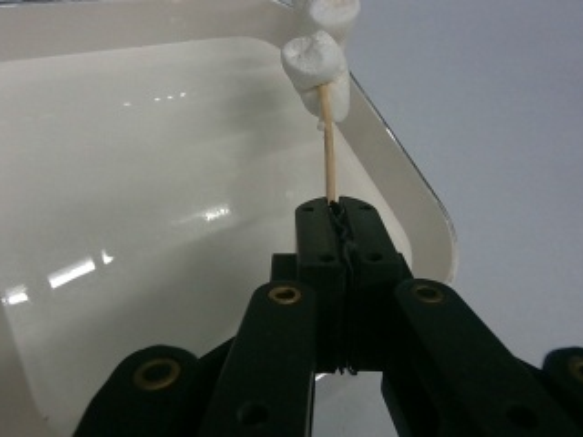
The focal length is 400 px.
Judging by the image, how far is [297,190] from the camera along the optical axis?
6.12 inches

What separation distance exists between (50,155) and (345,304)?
11.1 centimetres

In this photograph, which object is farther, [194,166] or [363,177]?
[363,177]

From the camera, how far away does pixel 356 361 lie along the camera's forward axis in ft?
0.266

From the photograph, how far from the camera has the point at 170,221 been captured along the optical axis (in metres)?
0.134

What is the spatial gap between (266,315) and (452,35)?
0.247 metres

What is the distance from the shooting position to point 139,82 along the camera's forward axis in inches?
6.10

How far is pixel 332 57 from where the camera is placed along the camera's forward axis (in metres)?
0.119

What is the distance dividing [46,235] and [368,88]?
0.155 meters

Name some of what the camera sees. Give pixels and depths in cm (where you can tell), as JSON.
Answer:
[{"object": "white tray", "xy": [19, 301], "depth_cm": 11.0}, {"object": "thin wooden skewer", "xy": [328, 155]}]

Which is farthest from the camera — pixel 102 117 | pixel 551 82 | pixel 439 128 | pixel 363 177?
pixel 551 82

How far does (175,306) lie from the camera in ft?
0.400

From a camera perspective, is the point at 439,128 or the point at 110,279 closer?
the point at 110,279

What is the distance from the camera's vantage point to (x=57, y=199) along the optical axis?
0.412ft

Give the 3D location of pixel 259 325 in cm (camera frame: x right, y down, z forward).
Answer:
(-0.5, 1.7, 6.5)

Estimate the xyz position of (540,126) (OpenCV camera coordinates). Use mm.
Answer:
(148, -55, 232)

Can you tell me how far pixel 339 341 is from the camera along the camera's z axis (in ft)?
0.260

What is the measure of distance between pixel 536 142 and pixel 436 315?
0.669 ft
